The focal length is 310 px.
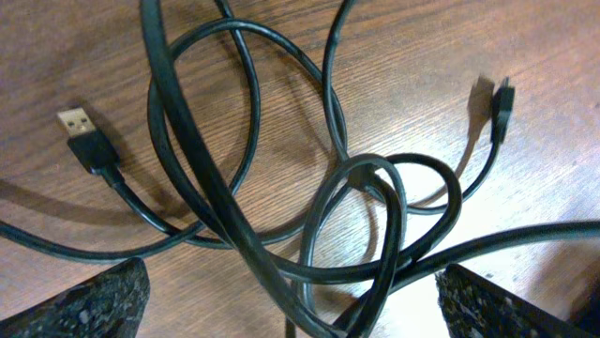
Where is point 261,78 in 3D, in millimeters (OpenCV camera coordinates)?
(-23, -54, 181)

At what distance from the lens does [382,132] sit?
21.2cm

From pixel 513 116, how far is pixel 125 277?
297mm

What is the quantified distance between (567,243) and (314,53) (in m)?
0.302

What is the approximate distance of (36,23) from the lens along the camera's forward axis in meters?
0.142

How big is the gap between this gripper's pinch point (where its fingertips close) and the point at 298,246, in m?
0.098

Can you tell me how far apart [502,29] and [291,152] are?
0.211 m

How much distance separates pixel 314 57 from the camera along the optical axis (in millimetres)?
192

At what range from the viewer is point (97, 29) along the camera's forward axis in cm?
15.1

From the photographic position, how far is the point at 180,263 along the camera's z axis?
0.168 metres

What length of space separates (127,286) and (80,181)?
95mm

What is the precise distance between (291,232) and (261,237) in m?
0.019

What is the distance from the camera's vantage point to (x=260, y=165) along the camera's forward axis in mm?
182

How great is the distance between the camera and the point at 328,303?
0.201m

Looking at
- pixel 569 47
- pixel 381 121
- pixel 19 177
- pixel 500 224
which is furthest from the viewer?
pixel 569 47

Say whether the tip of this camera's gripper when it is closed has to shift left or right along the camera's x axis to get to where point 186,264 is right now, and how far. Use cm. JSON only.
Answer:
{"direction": "left", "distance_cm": 6.3}

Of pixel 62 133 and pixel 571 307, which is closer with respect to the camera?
pixel 62 133

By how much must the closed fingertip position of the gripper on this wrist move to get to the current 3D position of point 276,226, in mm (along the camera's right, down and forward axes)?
(-14, 1, 92)

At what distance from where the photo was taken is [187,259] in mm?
169

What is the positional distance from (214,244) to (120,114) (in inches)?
3.31

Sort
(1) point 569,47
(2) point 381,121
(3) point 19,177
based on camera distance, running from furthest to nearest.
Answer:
(1) point 569,47, (2) point 381,121, (3) point 19,177

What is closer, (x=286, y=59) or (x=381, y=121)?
(x=286, y=59)

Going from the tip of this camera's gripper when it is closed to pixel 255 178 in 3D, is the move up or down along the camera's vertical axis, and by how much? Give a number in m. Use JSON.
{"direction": "up", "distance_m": 0.028}

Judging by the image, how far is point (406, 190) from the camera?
0.721ft

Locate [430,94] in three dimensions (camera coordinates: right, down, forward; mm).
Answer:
(97, -56, 225)

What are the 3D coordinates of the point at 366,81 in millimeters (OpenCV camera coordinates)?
(44, -60, 206)

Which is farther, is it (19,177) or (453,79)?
(453,79)
